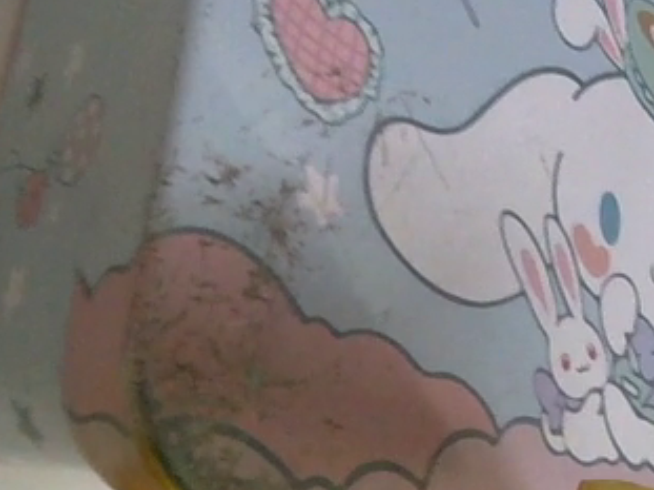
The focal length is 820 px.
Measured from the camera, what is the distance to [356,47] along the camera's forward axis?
0.092 meters

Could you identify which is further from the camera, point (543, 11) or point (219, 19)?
point (543, 11)

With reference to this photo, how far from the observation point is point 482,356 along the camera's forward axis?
3.84 inches

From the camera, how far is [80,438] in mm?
79

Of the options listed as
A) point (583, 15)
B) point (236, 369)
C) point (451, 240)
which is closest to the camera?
point (236, 369)

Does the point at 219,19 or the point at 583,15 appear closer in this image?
the point at 219,19

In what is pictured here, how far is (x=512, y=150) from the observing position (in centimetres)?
10.8

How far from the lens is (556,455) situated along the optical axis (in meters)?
0.103

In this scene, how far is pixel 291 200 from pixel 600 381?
55mm

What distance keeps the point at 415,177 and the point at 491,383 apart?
0.026 meters

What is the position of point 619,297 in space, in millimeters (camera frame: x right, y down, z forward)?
(43, 8, 118)

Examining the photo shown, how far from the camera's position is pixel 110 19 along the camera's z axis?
99 millimetres

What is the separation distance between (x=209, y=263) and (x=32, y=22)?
7.7 centimetres

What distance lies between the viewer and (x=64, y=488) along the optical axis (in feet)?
0.454

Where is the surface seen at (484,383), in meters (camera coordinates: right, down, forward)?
(0.019, 0.016, 0.097)

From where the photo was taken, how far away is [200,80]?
78 millimetres

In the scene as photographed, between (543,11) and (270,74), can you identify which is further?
(543,11)

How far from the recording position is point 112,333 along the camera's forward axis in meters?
0.076

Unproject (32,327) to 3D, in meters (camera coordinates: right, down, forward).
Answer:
(-0.033, 0.009, 0.095)

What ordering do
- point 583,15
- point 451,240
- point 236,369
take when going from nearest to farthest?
point 236,369 → point 451,240 → point 583,15

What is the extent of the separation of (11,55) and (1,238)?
4.1cm

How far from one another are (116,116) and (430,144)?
0.036 m
